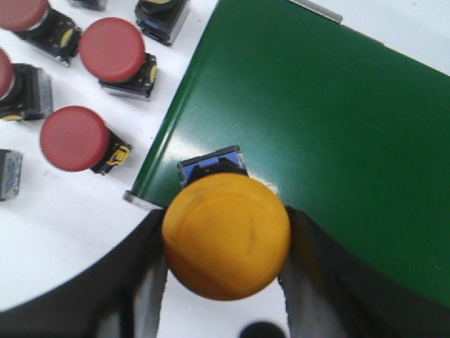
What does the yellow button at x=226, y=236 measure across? 0.039 m
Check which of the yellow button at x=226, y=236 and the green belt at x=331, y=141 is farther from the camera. The green belt
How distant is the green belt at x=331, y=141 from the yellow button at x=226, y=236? 0.140 m
